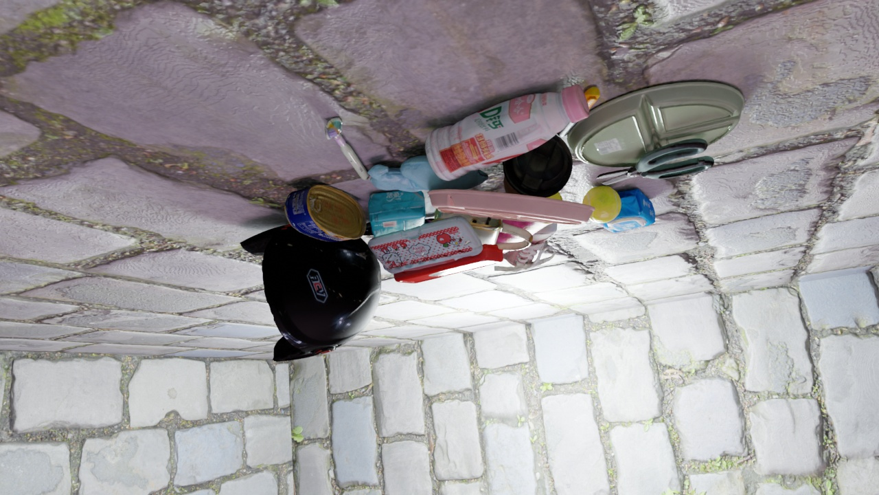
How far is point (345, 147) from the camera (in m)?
0.83
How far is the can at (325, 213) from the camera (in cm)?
98.6
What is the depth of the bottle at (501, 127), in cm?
75.9
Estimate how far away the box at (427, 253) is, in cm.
108.2
